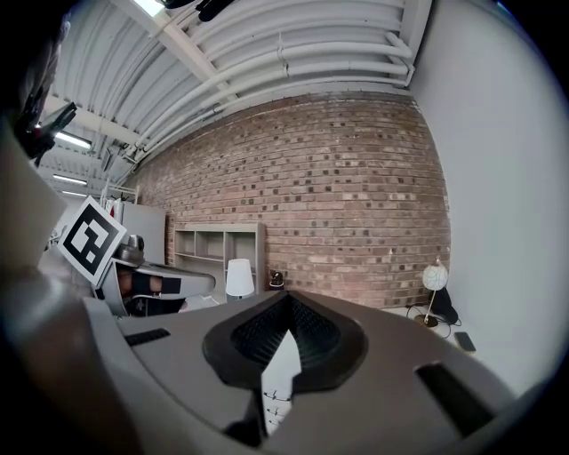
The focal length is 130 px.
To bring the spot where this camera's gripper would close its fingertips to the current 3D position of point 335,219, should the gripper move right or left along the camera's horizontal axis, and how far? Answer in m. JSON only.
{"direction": "right", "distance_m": 0.318}

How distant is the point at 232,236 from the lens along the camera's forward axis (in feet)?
3.181

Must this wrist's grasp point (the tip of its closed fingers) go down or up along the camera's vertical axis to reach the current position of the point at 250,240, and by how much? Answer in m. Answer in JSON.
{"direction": "down", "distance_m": 0.045}

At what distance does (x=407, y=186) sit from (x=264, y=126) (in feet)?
4.083

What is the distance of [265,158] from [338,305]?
1.131m

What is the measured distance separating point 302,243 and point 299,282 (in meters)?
0.266

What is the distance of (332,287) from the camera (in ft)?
2.715

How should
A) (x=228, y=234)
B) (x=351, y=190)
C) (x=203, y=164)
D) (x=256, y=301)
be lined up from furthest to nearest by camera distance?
(x=203, y=164)
(x=228, y=234)
(x=351, y=190)
(x=256, y=301)

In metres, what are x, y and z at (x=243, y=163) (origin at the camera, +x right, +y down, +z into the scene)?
(-0.380, -0.540, 1.063)

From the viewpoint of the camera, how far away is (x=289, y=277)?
0.905m

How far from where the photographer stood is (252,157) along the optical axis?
3.420ft

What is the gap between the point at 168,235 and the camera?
1.304 metres

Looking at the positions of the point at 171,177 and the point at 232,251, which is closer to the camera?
the point at 232,251

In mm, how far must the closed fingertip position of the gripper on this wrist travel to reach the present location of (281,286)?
771

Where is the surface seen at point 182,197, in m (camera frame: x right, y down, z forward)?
(-1.162, -0.326, 1.263)

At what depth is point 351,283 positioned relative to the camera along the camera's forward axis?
79.9 centimetres

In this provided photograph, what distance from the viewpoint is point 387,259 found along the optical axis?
0.750 meters

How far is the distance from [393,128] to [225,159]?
1468 millimetres

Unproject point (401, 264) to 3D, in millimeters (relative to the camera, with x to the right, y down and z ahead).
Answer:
(748, 246, 721)

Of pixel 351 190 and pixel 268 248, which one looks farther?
pixel 268 248

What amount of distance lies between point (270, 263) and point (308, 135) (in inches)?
40.02

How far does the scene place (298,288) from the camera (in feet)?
2.904

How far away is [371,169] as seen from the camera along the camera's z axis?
803 millimetres

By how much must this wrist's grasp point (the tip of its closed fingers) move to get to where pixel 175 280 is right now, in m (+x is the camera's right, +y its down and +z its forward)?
(-0.127, 0.011, 0.022)

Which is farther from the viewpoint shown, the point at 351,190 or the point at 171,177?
the point at 171,177

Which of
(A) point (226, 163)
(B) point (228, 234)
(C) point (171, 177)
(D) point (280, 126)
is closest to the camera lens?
(B) point (228, 234)

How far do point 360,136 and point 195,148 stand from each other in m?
1.708
